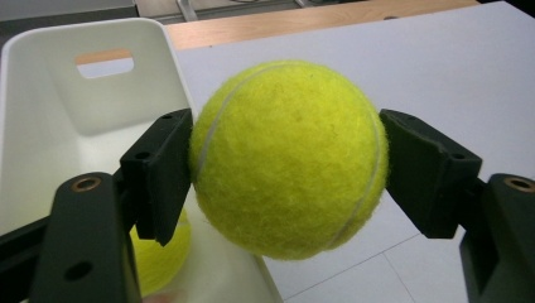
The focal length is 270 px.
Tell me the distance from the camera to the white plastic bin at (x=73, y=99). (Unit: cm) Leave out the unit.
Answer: 22.6
